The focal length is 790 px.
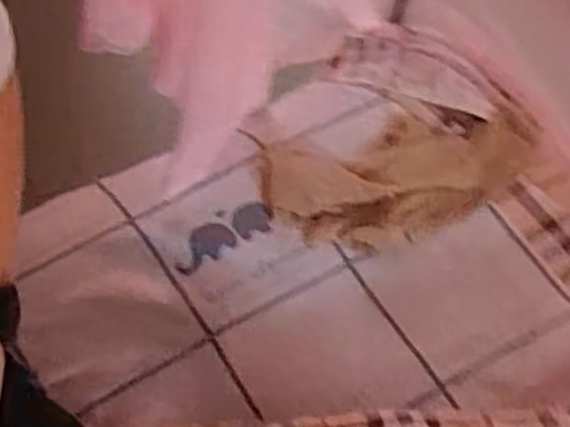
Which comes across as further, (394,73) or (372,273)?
(394,73)

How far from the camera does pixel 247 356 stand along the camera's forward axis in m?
0.73

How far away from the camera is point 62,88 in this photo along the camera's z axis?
3.657 ft

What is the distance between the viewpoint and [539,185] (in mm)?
800

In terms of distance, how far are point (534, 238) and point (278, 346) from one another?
10.79 inches

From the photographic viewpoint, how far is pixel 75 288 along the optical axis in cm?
73.6

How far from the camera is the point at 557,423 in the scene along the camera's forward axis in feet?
2.08

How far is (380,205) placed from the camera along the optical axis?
768 millimetres

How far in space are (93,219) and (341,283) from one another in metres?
0.25

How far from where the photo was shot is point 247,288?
0.75 meters

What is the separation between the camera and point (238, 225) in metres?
0.77

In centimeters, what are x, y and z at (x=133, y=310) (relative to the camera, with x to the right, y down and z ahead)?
(-14.2, 9.1, 73.2)

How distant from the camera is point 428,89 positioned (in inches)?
32.52

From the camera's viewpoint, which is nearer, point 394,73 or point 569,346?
point 569,346

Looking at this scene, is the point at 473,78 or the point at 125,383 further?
the point at 473,78

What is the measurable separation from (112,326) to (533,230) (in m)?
0.42

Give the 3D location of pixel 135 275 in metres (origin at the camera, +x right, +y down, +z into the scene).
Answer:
(-0.142, 0.059, 0.744)

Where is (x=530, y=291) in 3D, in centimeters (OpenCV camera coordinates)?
(23.4, 7.5, 76.2)

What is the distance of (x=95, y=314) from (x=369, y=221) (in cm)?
27.4

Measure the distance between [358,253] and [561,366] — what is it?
0.691 ft

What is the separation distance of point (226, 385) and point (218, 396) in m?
0.01
